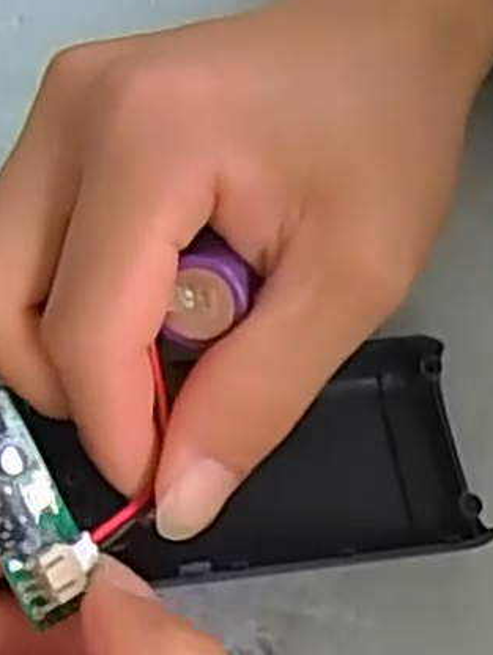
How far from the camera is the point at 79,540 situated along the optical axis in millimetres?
178

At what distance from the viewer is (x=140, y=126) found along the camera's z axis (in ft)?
0.55

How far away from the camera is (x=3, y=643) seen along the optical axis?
18.0 centimetres

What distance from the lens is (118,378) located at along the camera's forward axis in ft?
0.58

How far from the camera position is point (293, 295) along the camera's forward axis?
183 millimetres

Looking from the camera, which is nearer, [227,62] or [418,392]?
[227,62]

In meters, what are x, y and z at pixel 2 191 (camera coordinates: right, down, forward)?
(-0.043, -0.024, 0.183)

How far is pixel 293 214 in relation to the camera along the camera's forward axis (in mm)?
184

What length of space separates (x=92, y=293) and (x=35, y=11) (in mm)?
132

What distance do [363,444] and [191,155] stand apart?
0.253 feet

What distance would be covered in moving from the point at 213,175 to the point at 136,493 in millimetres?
58

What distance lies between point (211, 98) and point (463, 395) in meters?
0.10

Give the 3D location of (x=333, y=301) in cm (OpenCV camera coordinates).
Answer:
(1.5, -0.5, 18.4)

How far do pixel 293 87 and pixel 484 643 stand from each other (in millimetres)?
116

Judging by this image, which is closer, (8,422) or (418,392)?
(8,422)

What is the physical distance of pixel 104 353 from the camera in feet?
0.58

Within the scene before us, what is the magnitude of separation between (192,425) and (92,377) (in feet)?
0.06

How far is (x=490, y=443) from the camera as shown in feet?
0.77

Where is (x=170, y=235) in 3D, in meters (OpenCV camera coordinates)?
(-0.013, -0.015, 0.173)

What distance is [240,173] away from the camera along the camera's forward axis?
174mm

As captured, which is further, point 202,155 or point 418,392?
point 418,392
